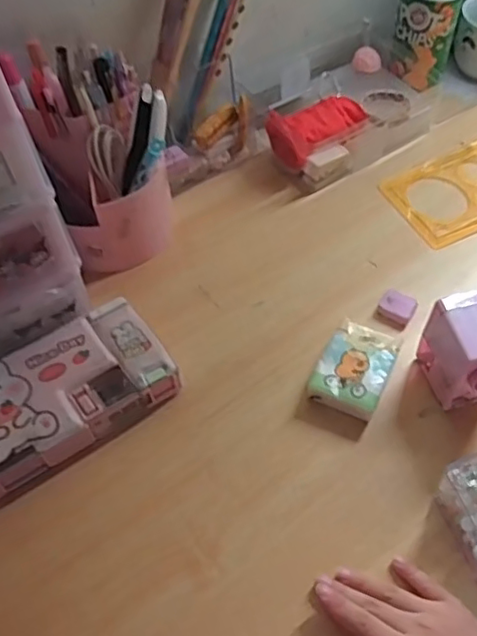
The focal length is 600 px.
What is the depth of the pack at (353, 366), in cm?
47.8
